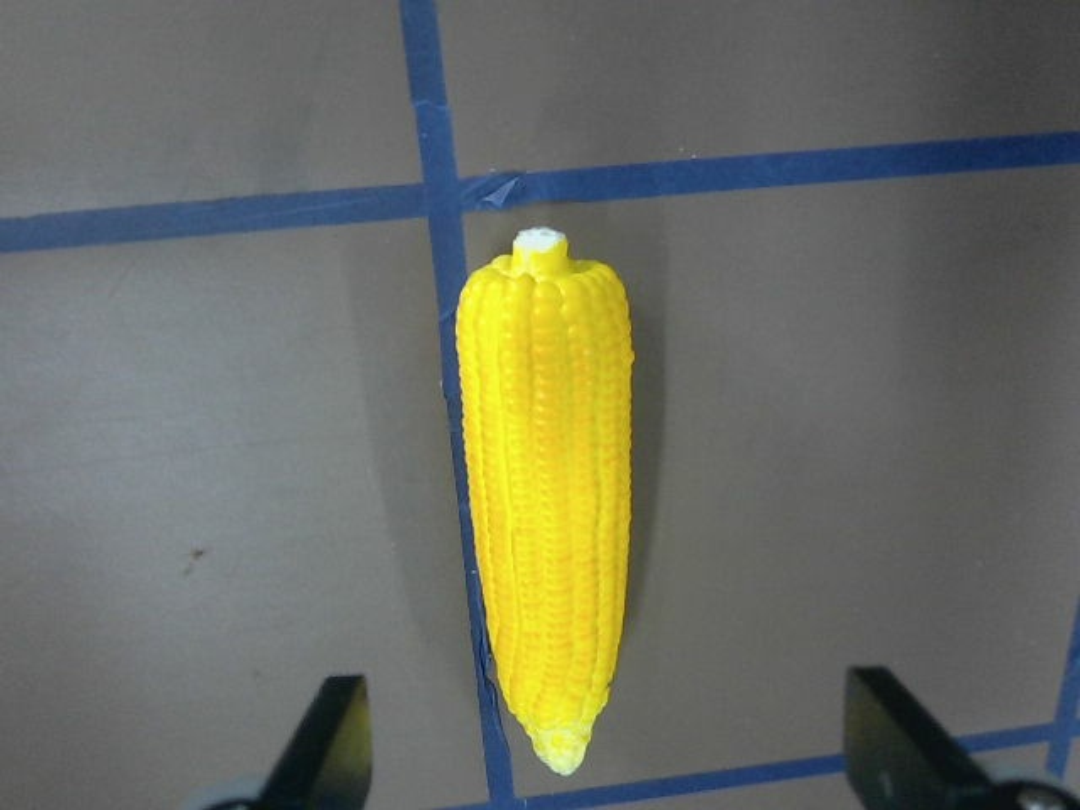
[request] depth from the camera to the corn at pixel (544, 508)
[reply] 21.7 cm.
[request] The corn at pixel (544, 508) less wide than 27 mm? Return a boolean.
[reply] False
